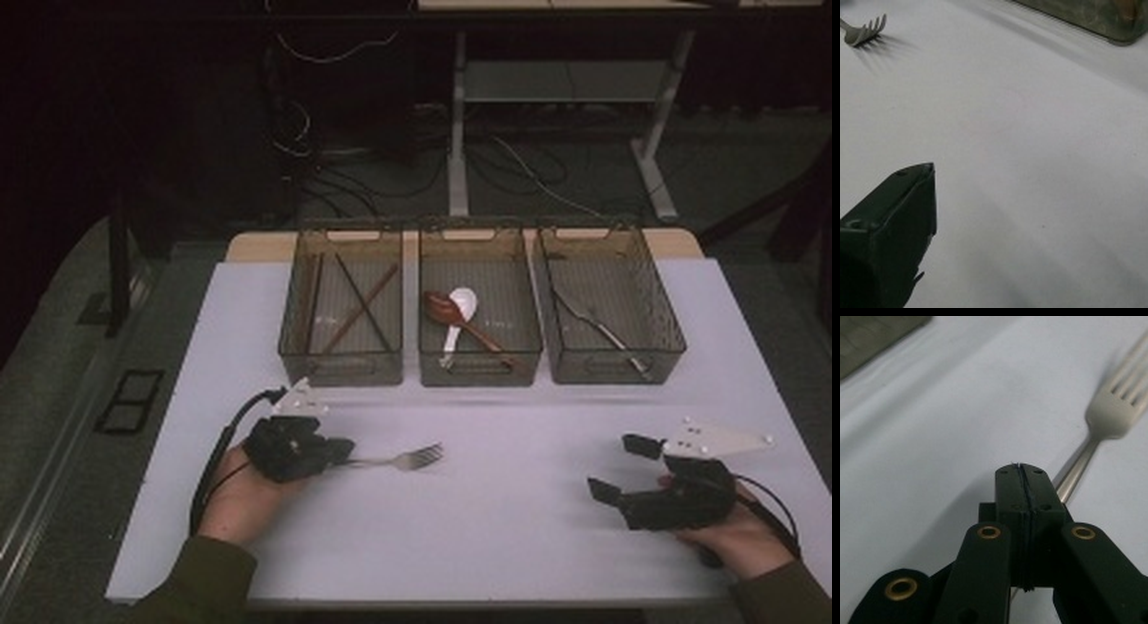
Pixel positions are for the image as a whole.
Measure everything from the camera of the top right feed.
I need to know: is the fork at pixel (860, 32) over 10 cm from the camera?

Yes.

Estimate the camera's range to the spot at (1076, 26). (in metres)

0.225

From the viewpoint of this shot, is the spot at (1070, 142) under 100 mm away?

No.

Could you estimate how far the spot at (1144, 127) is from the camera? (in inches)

6.2

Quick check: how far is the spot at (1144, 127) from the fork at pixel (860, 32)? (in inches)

8.7

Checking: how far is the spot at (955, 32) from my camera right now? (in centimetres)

24.8

